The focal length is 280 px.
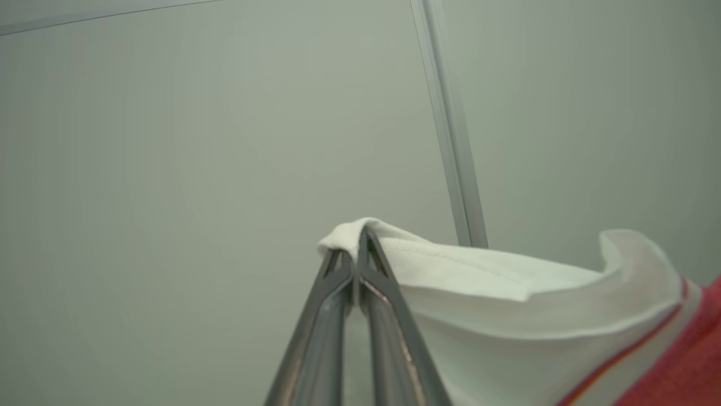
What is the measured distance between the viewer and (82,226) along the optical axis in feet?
1.52

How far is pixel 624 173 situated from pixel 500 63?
36.6cm

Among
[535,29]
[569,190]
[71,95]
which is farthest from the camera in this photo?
[569,190]

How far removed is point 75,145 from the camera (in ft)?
1.50

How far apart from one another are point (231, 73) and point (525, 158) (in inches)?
25.16

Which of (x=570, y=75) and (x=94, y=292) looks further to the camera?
(x=570, y=75)

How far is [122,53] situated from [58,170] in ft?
0.77

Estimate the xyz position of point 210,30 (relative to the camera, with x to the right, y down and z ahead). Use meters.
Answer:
(-0.278, -0.344, 0.494)

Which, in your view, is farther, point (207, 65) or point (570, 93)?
point (570, 93)

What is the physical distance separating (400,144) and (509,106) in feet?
0.86

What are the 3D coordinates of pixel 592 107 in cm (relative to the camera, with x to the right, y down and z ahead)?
(49.5, -23.0, 56.3)

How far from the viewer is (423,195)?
589 mm

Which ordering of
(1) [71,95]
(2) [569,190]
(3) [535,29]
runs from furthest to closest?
(2) [569,190], (3) [535,29], (1) [71,95]

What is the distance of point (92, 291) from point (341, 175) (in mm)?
498

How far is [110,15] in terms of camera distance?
1.487 ft

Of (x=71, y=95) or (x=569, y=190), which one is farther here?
(x=569, y=190)

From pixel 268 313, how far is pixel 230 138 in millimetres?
341

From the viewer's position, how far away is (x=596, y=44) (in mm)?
545

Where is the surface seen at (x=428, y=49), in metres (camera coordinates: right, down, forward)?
(0.145, -0.351, 0.570)

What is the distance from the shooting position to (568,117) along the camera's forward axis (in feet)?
1.90

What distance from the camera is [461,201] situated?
602 mm

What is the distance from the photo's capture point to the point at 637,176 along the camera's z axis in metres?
0.58

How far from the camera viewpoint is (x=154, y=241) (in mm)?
490
